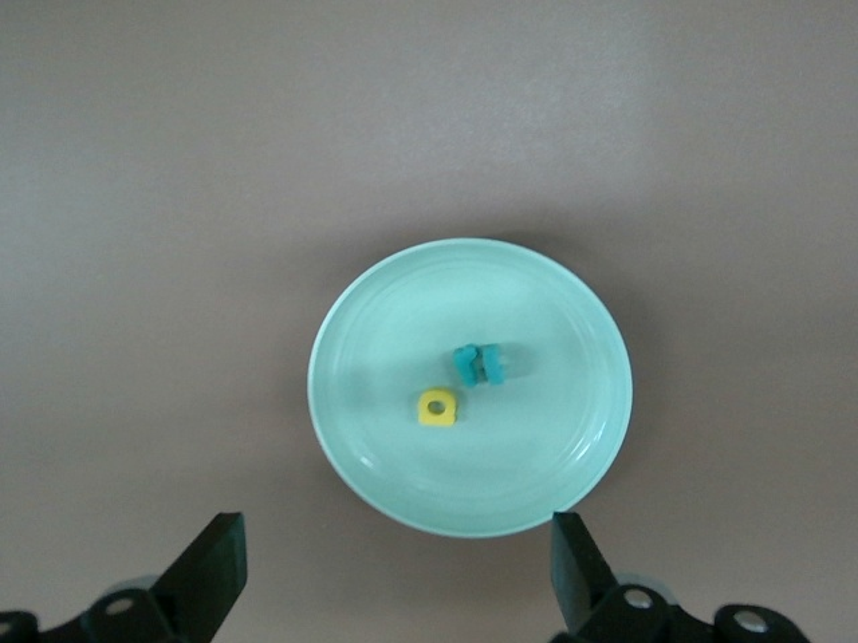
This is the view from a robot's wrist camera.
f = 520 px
Prompt: In the real world, how wide is the green plate? I need it in cm. A rough figure will do.
Response: Probably around 20 cm.

